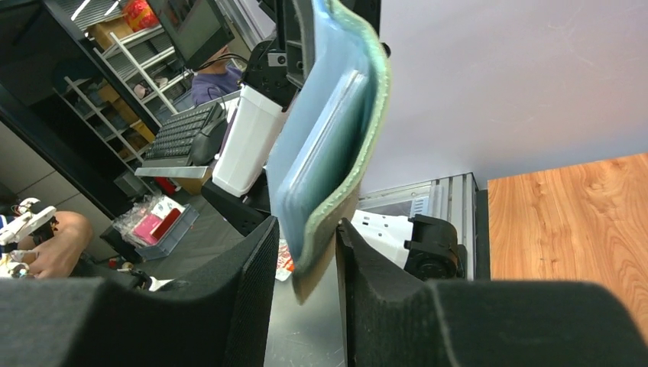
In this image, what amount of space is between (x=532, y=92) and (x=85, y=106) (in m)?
4.697

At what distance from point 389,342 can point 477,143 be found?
0.706 metres

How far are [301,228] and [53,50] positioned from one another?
15.883 feet

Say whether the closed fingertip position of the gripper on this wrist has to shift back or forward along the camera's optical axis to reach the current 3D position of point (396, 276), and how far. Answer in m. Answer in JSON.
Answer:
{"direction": "back", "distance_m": 0.068}

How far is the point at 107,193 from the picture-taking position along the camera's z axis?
147.07 inches

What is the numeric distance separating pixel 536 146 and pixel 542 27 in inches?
8.78

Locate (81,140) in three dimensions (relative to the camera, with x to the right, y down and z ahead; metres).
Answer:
(-2.778, -0.480, 3.777)

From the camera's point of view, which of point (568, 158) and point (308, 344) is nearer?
point (308, 344)

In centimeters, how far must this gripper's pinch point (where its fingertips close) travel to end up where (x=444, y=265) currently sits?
34.1

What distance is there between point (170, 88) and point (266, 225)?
445.2cm

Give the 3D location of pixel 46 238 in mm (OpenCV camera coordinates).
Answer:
(-567, 118, 674)

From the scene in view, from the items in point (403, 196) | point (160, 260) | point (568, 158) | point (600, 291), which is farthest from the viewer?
point (160, 260)

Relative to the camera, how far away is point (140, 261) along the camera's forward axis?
3.483 metres

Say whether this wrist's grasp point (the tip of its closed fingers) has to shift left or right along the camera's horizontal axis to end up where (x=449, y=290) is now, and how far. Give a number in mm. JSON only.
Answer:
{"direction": "right", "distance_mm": 19}

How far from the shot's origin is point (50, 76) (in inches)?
143.76

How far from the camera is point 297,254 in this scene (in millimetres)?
117

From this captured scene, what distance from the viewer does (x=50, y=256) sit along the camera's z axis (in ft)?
2.175

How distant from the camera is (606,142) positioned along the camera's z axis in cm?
58.5

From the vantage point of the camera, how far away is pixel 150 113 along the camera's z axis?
4018mm

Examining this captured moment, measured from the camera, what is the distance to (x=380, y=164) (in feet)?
2.580

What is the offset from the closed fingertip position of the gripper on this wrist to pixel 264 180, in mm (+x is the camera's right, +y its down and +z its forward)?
(-83, -22, 364)

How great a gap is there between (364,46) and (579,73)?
0.613 m

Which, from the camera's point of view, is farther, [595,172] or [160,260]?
[160,260]

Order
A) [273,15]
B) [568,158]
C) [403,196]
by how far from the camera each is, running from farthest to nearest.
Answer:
[403,196], [568,158], [273,15]

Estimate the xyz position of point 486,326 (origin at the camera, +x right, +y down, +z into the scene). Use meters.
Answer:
(0.016, 0.014, 0.031)

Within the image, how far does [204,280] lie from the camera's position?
0.078 m

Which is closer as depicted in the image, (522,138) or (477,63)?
(477,63)
